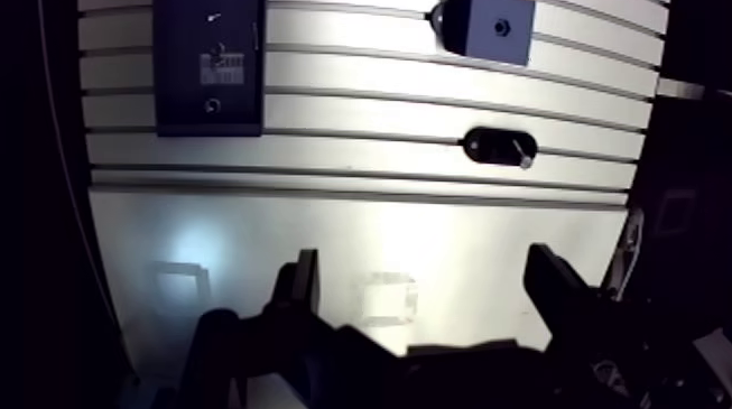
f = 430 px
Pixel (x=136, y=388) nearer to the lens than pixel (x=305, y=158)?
no
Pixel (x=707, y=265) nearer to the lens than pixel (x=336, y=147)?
no
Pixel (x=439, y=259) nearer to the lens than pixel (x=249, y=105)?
no
